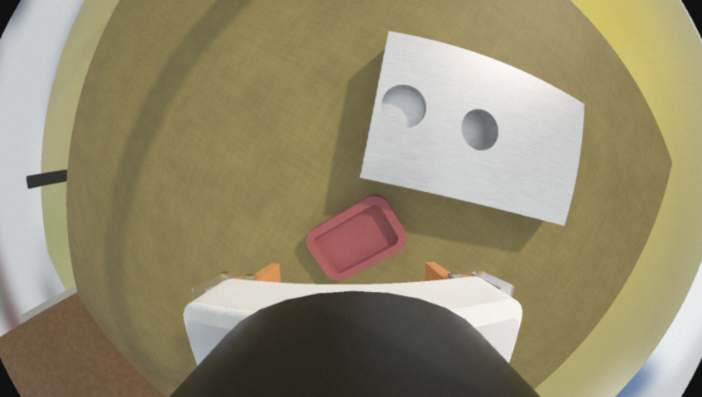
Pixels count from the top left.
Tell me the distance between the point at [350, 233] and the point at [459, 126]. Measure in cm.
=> 14
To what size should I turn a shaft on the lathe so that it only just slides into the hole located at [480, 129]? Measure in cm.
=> 4
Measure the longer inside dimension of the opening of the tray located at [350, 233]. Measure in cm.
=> 7
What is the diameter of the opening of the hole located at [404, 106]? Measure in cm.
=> 4
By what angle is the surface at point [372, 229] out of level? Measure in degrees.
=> 0
